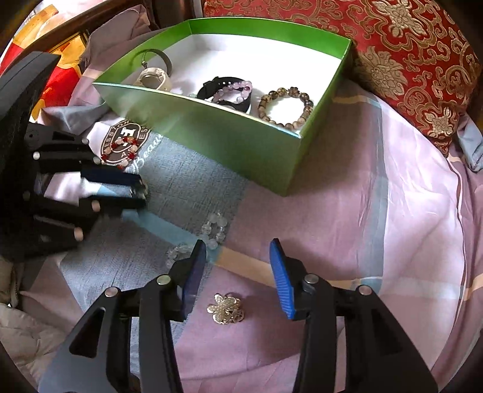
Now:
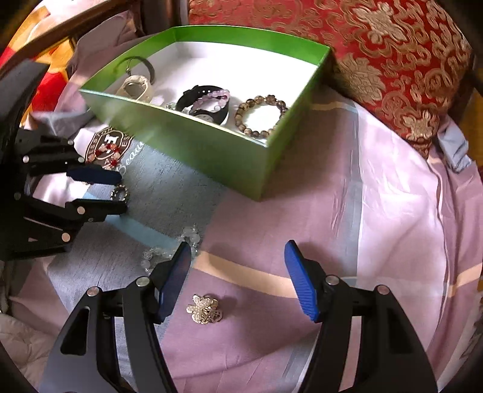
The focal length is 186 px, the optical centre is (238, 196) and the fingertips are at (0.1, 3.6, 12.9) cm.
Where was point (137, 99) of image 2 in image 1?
[156, 89]
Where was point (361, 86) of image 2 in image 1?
[383, 80]
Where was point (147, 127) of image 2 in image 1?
[166, 118]
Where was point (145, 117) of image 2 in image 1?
[165, 107]
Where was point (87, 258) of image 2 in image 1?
[102, 254]
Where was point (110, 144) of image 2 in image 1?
[127, 137]
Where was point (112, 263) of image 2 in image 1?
[128, 259]
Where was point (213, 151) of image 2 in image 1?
[238, 143]
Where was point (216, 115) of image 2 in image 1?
[239, 106]
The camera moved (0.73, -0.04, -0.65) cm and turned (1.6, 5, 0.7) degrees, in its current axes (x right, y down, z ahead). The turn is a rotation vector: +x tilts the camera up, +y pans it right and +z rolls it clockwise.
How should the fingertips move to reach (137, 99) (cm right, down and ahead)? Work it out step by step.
Same point in image 1: (156, 89)
Lens distortion: too large to triangulate
Estimated depth: about 18.2 cm
Right of the camera: about -12.5 cm
Down from the camera: about -12.1 cm
From the fingertips = (right, down, depth) - fingertips = (-12.5, -12.1, 18.2) - (0.1, 3.6, 12.9) = (-12.6, -15.7, 5.3) cm
Is that point where the fingertips would close? no
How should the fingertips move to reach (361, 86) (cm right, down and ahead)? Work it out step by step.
Same point in image 1: (383, 80)
Lens distortion: too large to triangulate
Estimated depth: about 16.3 cm
Right of the camera: about 15.4 cm
Down from the camera: about -13.8 cm
From the fingertips = (right, down, depth) - fingertips = (15.4, -13.8, 16.3) - (0.1, 3.6, 12.9) = (15.3, -17.4, 3.4) cm
Is that point where the fingertips would close? no
